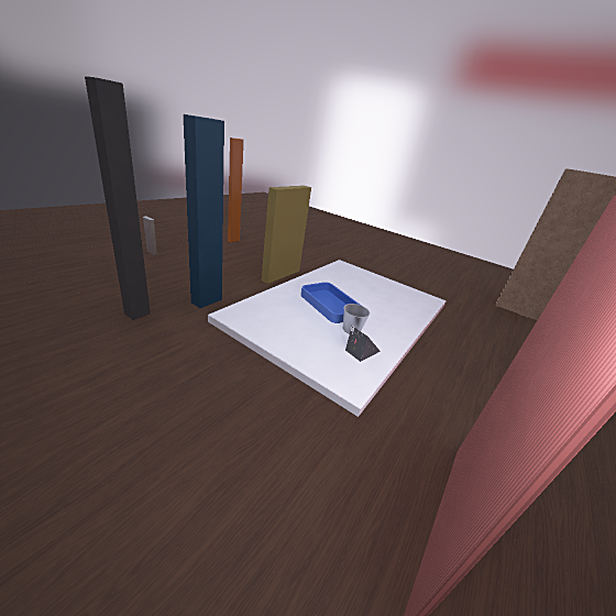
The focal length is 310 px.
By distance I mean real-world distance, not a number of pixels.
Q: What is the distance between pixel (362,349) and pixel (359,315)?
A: 18.9 cm
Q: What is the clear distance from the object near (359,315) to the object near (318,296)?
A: 1.2 cm
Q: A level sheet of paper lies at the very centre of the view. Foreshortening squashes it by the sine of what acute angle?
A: 29°
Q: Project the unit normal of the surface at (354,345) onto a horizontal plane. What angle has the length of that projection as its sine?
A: 90°
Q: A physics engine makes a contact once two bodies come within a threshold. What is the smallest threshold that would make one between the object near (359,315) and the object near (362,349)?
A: 3.6 cm
